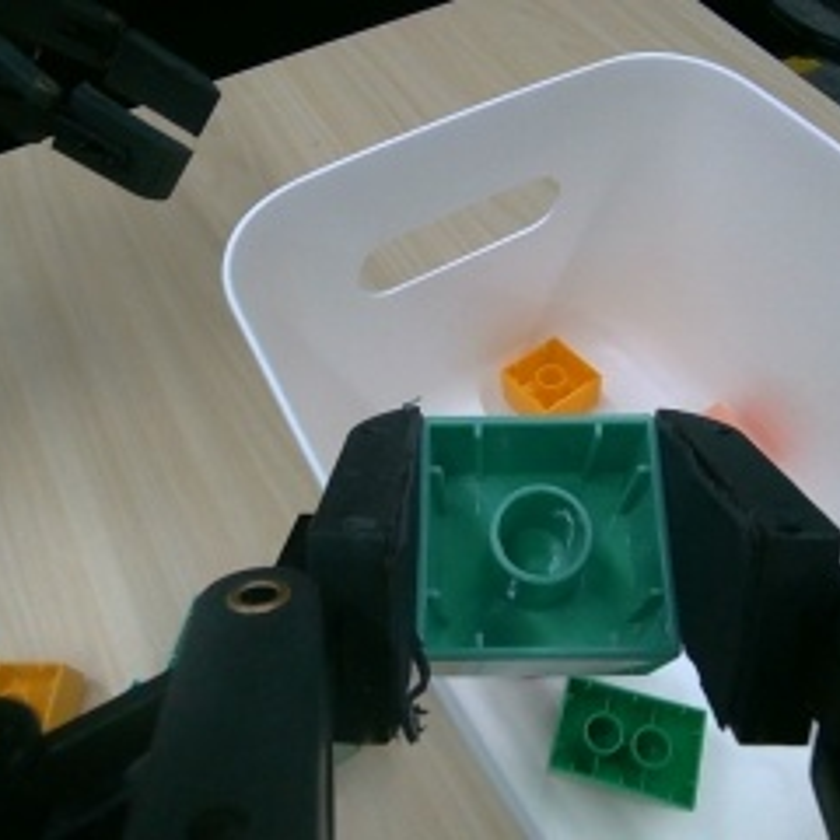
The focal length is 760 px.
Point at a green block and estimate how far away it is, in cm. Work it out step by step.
Pixel: (628, 736)
Opposite edges: (560, 723), (699, 760)
Size in pixels = sqrt((699 - 560)^2 + (760 - 723)^2) = 144 px
Actual size ≈ 4.6 cm
Distance from the camera = focal length * actual size / size in pixels = 760 * 4.6 / 144 = 24.3 cm
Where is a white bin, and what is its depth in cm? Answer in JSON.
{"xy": [757, 288], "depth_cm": 28.0}
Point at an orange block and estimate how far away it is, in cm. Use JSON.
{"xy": [43, 684], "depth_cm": 27.3}
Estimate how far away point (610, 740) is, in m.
0.254
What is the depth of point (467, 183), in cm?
25.5
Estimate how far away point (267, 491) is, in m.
0.330
